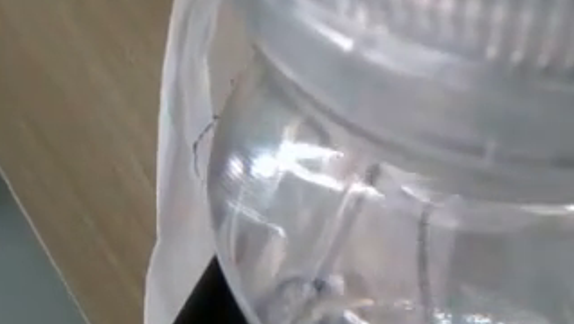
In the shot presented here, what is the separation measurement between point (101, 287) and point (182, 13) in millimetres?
160

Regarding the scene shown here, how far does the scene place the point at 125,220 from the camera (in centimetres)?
37.0

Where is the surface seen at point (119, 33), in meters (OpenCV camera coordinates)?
(-0.112, -0.088, 0.443)

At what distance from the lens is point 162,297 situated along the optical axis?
24.8 cm

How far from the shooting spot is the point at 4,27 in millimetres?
466

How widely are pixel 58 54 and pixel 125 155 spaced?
10.2 cm

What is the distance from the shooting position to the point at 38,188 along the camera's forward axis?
0.394 m

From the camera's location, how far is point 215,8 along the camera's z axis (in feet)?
1.051

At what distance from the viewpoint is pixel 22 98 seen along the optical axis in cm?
43.2

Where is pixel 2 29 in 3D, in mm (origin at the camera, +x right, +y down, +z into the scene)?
(-197, -92, 466)

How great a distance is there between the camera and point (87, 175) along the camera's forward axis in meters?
0.391

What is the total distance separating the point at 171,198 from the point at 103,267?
0.370 feet

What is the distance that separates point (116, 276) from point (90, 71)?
15.2cm

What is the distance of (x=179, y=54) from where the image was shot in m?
0.304

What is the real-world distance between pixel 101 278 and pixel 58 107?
129 millimetres

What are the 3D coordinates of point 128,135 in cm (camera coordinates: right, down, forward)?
(-9.7, -1.6, 39.9)

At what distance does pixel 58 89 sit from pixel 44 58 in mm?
31

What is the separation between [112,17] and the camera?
45.2 cm
